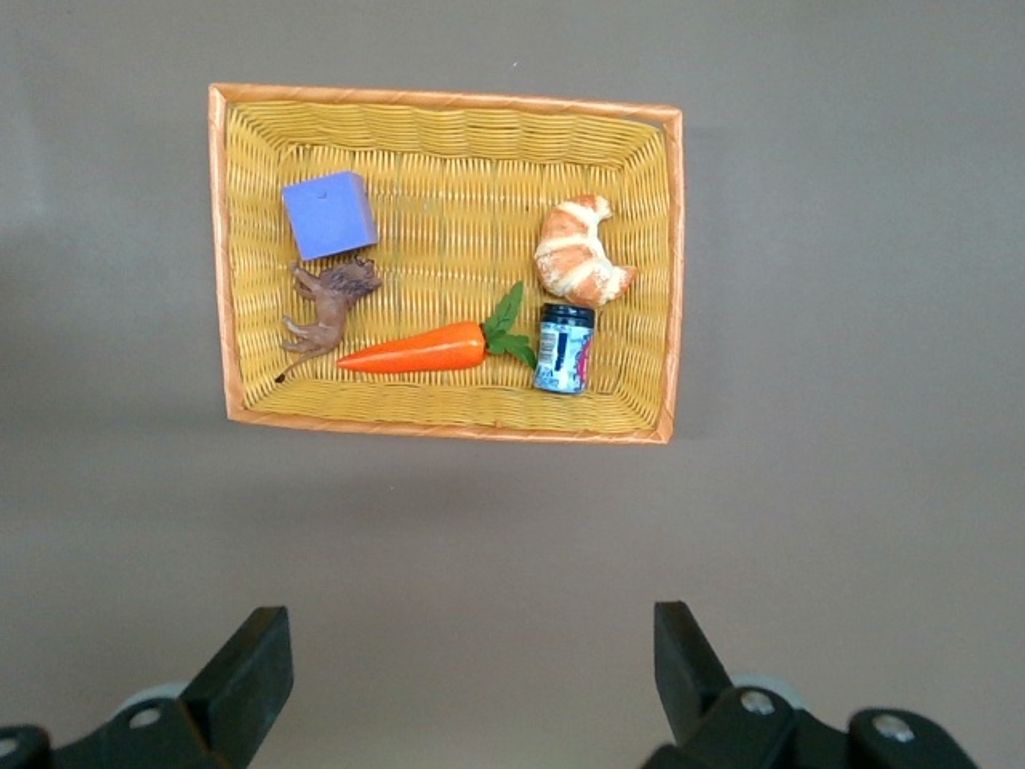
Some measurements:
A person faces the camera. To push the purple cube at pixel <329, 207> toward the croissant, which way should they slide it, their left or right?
left
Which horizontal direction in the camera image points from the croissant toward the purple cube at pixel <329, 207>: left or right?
left
